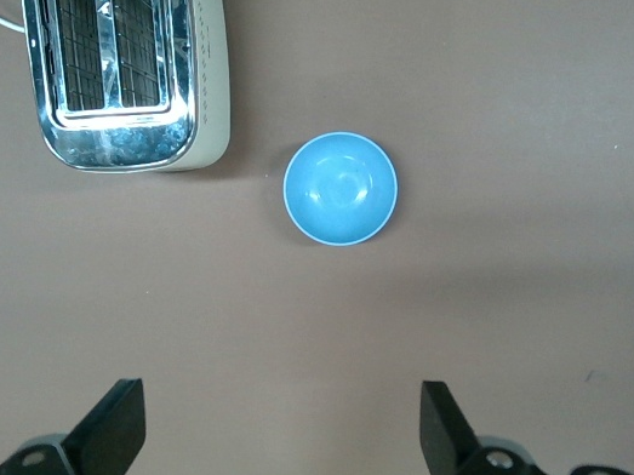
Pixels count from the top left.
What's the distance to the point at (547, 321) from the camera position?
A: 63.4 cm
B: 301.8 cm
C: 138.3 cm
A
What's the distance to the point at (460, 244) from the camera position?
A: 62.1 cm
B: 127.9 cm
A
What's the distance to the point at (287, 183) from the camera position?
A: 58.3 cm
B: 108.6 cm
A
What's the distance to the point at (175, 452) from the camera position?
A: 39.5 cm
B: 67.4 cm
B
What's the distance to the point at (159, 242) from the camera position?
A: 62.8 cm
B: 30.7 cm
A
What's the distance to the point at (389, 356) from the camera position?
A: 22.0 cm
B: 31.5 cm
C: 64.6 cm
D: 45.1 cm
C
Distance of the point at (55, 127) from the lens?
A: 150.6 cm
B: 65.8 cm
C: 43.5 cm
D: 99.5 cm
C
